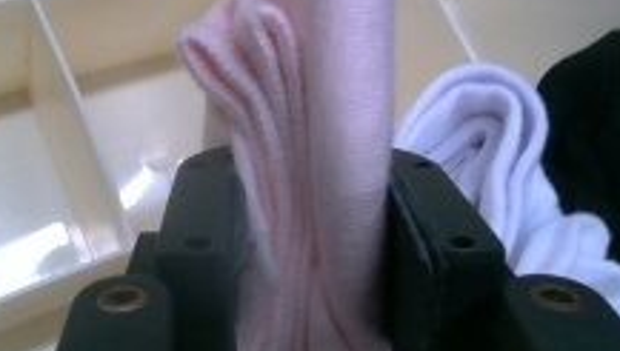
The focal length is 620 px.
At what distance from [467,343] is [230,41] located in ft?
0.174

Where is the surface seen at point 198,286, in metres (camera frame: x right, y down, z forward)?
(-0.013, 0.013, 0.072)

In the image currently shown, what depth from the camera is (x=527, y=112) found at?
0.496 feet

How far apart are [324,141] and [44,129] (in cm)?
11.3

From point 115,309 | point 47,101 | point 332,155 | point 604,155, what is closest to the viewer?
point 115,309

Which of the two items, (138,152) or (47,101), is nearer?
(47,101)

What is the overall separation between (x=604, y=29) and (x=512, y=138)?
0.290ft

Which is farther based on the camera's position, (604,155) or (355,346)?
(604,155)

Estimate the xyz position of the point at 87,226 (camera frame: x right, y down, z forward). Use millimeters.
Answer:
(-61, 14, 164)

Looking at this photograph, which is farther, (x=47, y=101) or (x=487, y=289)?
(x=47, y=101)

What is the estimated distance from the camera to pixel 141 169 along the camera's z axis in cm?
17.9

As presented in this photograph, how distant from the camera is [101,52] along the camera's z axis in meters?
0.174

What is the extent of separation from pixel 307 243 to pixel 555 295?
3.4 centimetres

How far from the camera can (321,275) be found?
3.58 inches

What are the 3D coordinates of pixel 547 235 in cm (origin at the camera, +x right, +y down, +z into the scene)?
(5.4, 1.4, 14.9)

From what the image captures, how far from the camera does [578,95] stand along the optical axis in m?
0.186

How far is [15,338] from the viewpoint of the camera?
15.0cm

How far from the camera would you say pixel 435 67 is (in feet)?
0.650

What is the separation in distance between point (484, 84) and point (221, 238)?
0.099m

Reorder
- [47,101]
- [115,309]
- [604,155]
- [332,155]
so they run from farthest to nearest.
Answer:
[604,155], [47,101], [332,155], [115,309]

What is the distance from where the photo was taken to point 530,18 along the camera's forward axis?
0.758ft

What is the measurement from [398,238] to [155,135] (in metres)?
0.116

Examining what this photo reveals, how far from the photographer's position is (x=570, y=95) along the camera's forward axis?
187 millimetres
